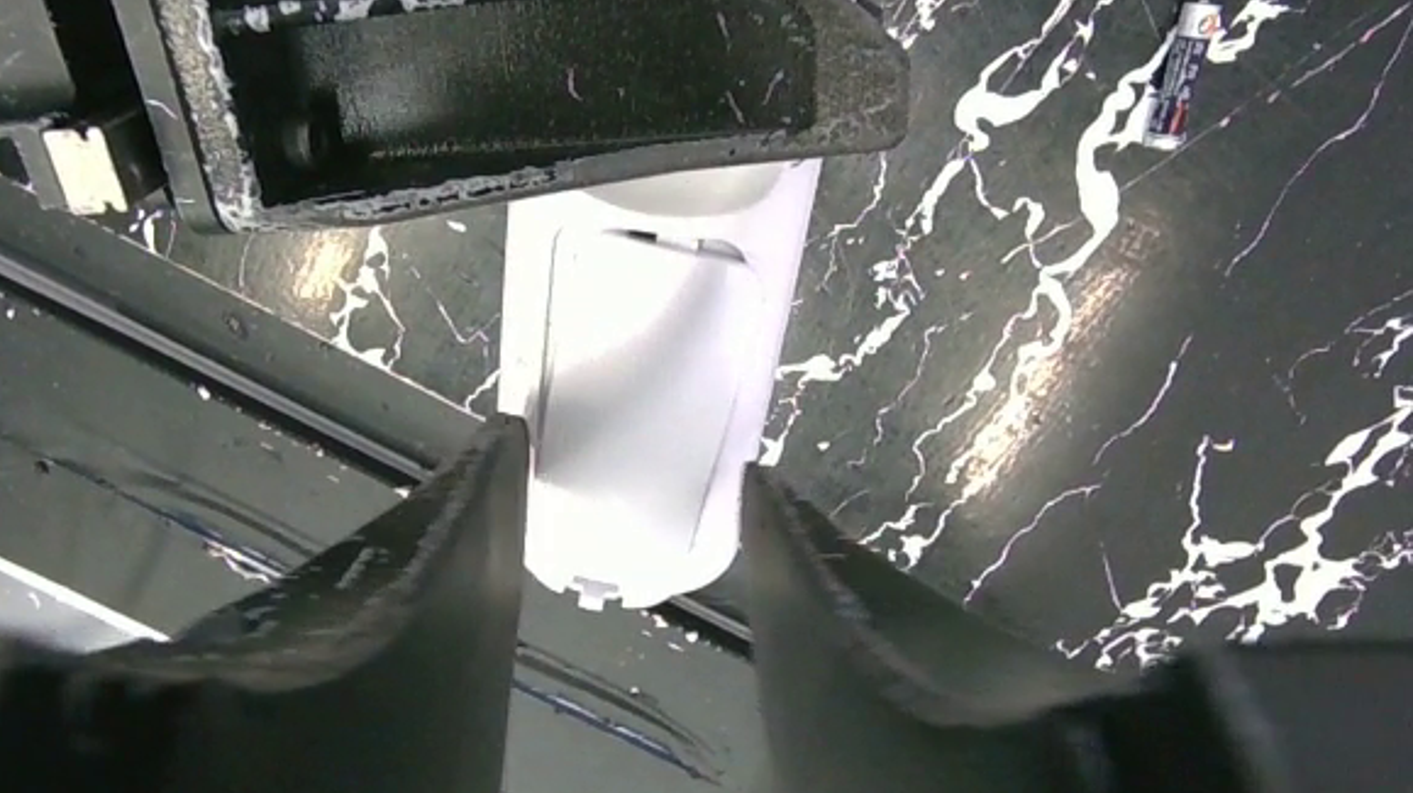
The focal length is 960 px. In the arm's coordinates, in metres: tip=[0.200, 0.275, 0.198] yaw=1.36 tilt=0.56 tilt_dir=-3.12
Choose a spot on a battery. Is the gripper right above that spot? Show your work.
Battery: at (1165, 130)
Going straight down, the gripper lands at: (633, 483)
Gap right in the image ≈ 0.137 m
Gap up in the image ≈ 0.042 m
Image right, in the arm's axes = (cos(yaw), sin(yaw)) = (cos(1.36), sin(1.36)) = (0.209, 0.978)
Image up, in the arm's axes = (-sin(yaw), cos(yaw)) = (-0.978, 0.209)
Move = gap right × image right + gap up × image up = 0.137 × (0.209, 0.978) + 0.042 × (-0.978, 0.209) = (-0.012, 0.143) m
Goal = tip + move = (0.200, 0.275) + (-0.012, 0.143) = (0.188, 0.418) m
Distance to move = √((-0.012)² + 0.143²) = 0.144 m
Lined up (within 0.02 m)? 0.144 ≥ 0.02, so no
